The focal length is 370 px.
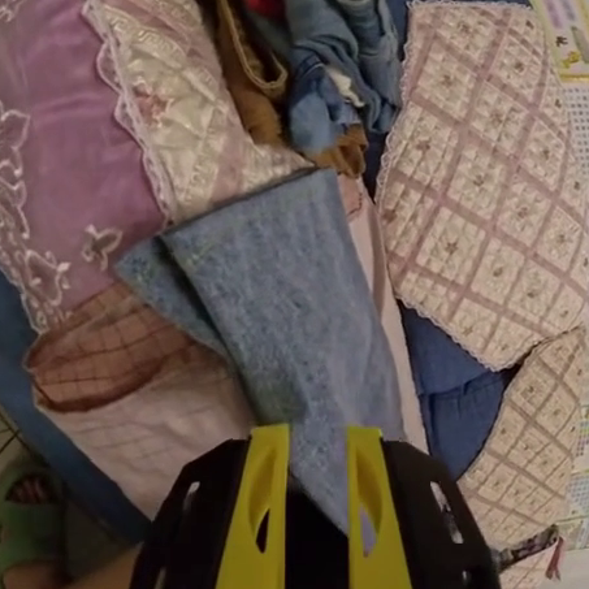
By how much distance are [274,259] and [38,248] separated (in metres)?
0.235

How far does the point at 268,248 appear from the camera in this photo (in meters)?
0.354

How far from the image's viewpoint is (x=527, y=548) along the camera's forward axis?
1744 millimetres

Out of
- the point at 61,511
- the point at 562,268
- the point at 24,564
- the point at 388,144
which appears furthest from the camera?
the point at 562,268

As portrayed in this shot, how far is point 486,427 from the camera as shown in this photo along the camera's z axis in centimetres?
132.0

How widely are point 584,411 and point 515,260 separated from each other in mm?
1475

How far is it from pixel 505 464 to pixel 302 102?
5.436ft

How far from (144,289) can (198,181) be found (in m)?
0.128

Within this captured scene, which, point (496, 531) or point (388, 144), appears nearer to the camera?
point (388, 144)

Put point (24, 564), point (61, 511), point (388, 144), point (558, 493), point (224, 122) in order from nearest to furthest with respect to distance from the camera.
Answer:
1. point (224, 122)
2. point (24, 564)
3. point (61, 511)
4. point (388, 144)
5. point (558, 493)

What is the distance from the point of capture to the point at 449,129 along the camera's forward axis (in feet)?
3.242

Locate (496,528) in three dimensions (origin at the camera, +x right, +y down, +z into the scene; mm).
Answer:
(1105, 1172, 1485)

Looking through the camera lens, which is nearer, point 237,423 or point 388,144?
point 237,423

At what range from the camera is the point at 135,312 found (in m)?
0.311

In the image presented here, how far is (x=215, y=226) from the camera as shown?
295 mm

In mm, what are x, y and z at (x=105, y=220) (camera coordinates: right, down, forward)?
(-160, -73, 304)

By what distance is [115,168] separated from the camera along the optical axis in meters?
0.293

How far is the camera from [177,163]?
31.6 centimetres

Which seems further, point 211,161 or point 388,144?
point 388,144

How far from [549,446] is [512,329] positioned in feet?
2.372

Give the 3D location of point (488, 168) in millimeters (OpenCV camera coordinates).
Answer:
(561, -421, 1033)

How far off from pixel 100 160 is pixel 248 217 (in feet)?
0.454

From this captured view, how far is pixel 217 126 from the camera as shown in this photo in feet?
1.174
